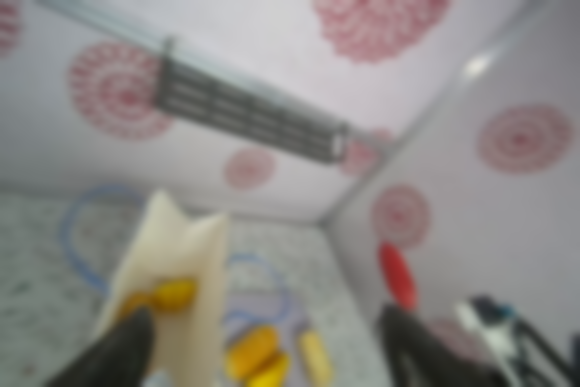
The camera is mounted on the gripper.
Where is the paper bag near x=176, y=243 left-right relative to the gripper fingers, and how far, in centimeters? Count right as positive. -16.7
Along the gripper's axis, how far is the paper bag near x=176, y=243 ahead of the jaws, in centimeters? 29.0
